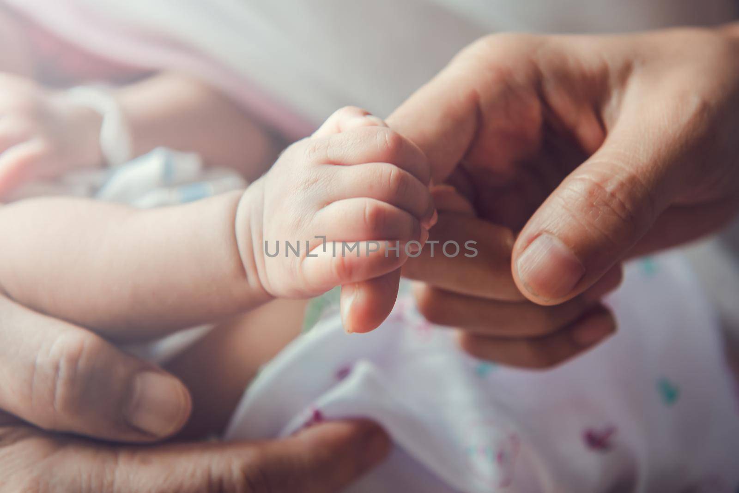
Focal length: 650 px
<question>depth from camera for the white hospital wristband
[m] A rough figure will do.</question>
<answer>0.29 m</answer>
